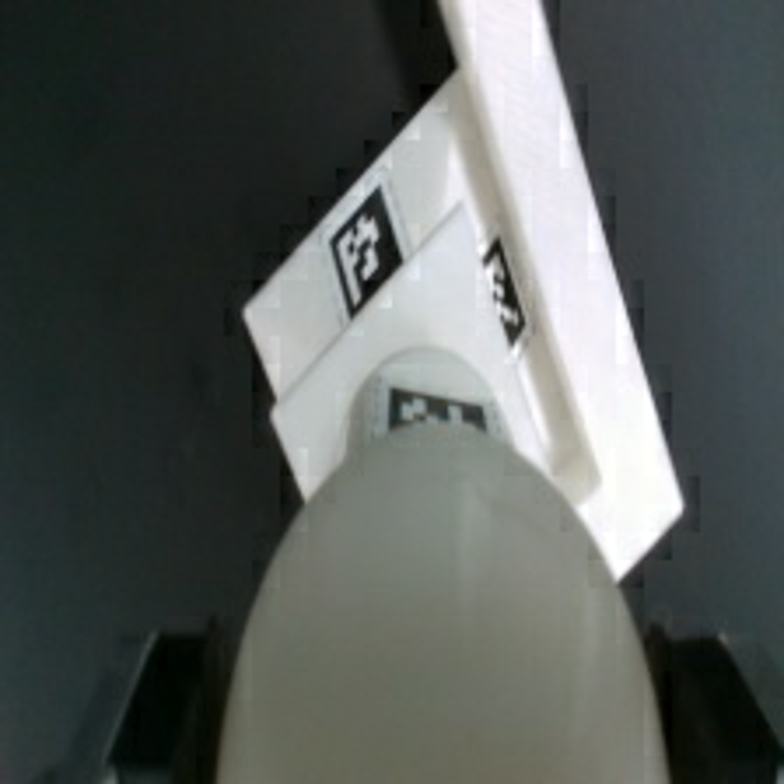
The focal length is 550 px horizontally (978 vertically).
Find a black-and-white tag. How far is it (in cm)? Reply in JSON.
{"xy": [365, 250], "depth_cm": 17.7}
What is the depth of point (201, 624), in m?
0.21
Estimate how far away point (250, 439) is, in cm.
20.4
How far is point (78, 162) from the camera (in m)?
0.19
